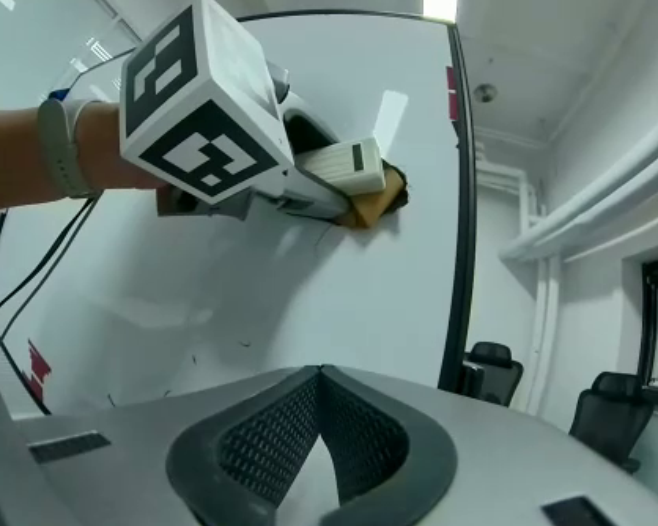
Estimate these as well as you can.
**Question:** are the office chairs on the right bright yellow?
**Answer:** no, they're black

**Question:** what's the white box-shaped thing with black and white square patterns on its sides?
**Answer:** it's a cube with printed marker patterns on its faces.

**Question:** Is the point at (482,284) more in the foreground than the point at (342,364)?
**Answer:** No.

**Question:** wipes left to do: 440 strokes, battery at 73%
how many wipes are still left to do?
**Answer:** there are 440 strokes left to do.

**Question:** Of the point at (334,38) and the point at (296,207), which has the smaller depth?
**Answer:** The point at (296,207).

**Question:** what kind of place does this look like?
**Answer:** it looks like an indoor office or meeting room with white walls and pipes.

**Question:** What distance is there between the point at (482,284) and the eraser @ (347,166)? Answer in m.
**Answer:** 2.18 meters.

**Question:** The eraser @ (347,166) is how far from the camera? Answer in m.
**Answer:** 0.21 meters.

